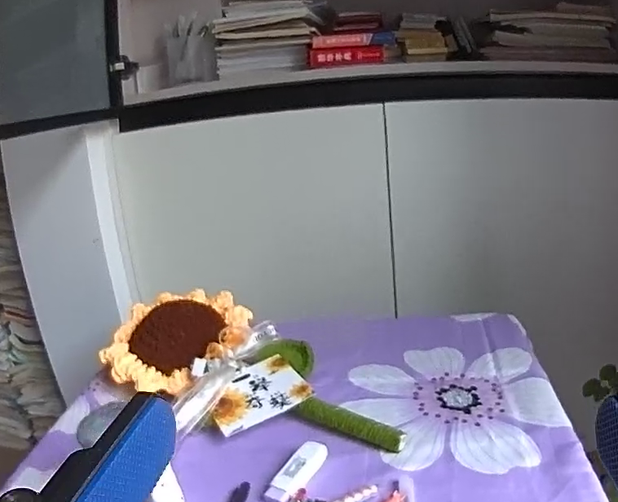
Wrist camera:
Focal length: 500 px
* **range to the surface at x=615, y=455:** 9 centimeters
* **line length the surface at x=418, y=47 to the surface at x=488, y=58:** 15 centimeters
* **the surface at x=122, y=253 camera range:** 97 centimeters
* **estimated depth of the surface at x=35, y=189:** 89 centimeters
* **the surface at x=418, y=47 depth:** 86 centimeters
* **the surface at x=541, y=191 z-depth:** 83 centimeters
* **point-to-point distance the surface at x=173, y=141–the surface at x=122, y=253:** 25 centimeters
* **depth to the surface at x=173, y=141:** 89 centimeters
